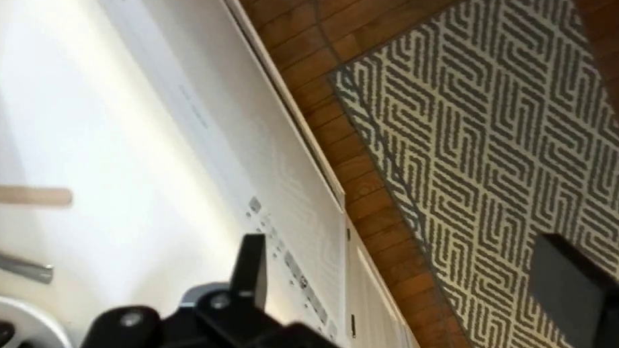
the spot at (21, 222) z distance from camera (metres): 0.41
nearer item, the spot at (535, 277) vs the spot at (593, 161): spot at (535, 277)
measured depth of the spot at (602, 282) (metres): 0.13
lens-to-spot at (482, 51) distance (metres): 1.26
the spot at (554, 118) range from camera (metres): 1.30
sensor-to-spot at (400, 187) distance (metres): 1.38
